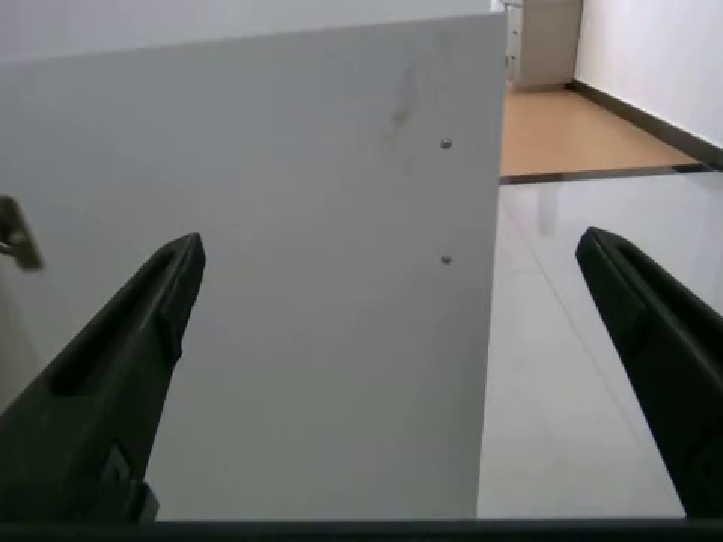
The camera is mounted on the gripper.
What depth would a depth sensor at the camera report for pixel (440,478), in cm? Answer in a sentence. The depth of pixel (440,478) is 54.4 cm.
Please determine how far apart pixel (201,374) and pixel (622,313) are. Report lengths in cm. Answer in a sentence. From pixel (201,374) to pixel (622,313) it is 41.0 cm.
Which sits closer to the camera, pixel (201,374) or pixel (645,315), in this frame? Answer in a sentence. From the camera's viewpoint, the closer of pixel (201,374) and pixel (645,315) is pixel (645,315).
